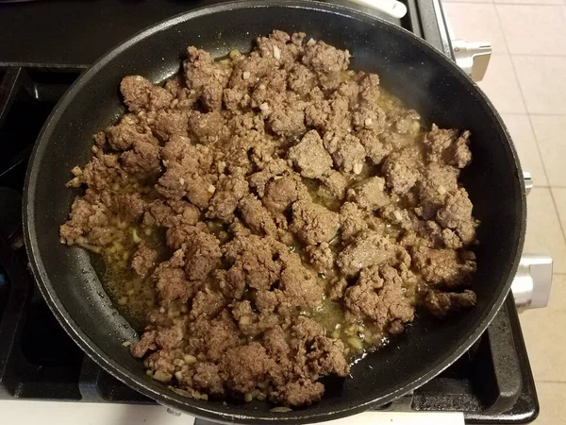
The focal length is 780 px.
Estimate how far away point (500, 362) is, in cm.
42.2
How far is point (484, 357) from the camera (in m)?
0.430
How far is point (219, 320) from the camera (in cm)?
43.5
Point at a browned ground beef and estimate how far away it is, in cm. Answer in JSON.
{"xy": [275, 218], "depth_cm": 47.2}
